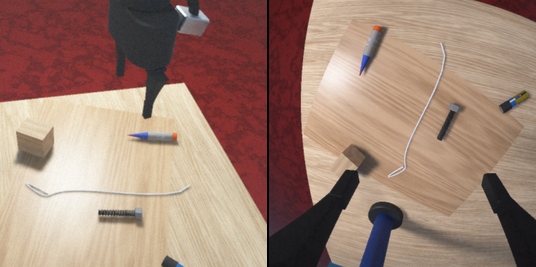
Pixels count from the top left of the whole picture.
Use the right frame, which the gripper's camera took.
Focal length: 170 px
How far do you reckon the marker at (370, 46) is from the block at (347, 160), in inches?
8.6 inches
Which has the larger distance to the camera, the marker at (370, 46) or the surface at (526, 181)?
the surface at (526, 181)
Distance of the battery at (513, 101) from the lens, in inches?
10.9 inches
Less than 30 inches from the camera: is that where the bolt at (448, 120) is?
yes
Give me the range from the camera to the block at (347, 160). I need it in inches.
12.9 inches
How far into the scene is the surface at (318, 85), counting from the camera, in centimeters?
34.0 centimeters
